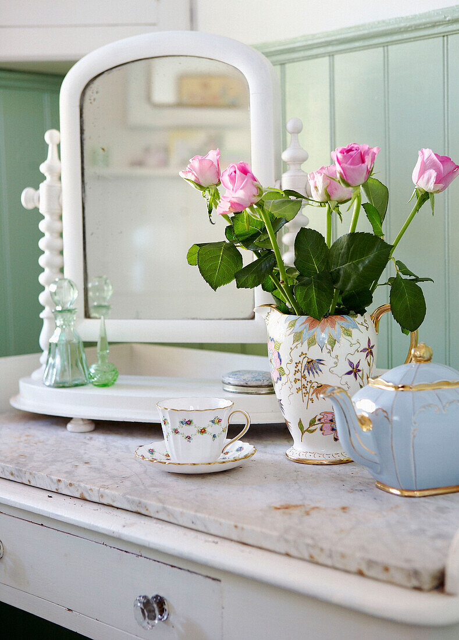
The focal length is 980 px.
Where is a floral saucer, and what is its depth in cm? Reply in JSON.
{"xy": [219, 465], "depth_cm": 112.3}
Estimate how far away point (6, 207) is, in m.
1.74
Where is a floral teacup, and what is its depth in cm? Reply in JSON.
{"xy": [197, 428], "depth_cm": 111.4}
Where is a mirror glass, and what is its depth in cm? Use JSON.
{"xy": [152, 186], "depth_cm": 142.6}
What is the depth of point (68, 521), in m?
1.09
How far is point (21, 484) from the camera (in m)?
1.18
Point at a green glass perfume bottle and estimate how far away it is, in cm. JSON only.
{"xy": [102, 312], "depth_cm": 145.7}
